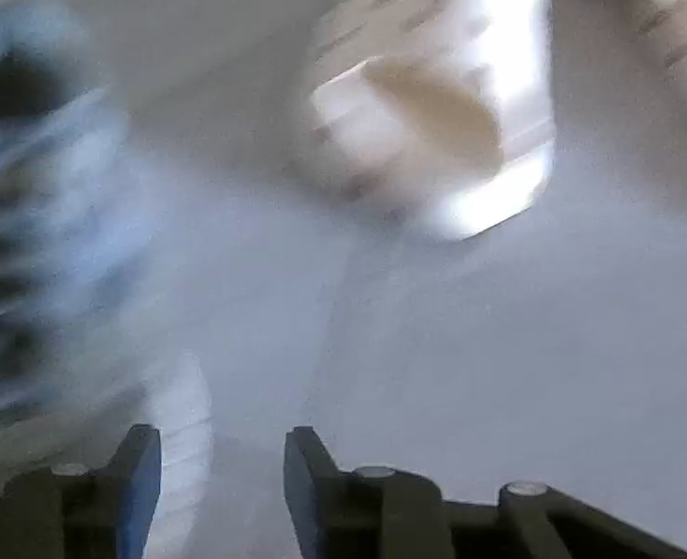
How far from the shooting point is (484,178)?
0.29 meters

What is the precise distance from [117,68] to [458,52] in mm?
178

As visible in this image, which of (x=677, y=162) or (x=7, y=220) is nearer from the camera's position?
(x=7, y=220)

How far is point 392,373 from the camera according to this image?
27.1 centimetres

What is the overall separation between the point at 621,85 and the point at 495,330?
21.5 centimetres

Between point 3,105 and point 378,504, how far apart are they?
183 mm

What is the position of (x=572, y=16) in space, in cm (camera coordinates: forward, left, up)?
(43.9, -16.3, 17.8)

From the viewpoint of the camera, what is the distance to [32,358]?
0.597 feet

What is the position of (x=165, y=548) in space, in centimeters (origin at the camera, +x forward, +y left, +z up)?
(22.0, 5.9, -9.2)

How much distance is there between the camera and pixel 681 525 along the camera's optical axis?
0.25 meters

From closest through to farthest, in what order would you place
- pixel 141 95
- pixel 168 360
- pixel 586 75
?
pixel 168 360 < pixel 141 95 < pixel 586 75

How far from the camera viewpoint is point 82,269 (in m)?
0.20

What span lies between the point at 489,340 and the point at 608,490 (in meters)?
0.08

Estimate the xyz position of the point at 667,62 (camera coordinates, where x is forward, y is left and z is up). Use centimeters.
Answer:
(42.8, -22.9, 14.6)

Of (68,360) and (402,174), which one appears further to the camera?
(402,174)

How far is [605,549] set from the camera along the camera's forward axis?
0.273 feet

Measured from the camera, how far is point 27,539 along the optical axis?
0.243ft

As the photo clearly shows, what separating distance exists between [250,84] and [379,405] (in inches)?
7.13

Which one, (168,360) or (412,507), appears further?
(168,360)

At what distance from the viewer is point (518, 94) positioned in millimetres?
299

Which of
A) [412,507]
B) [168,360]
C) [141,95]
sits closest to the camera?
[412,507]

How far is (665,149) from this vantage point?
14.80 inches

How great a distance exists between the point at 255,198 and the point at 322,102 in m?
0.05
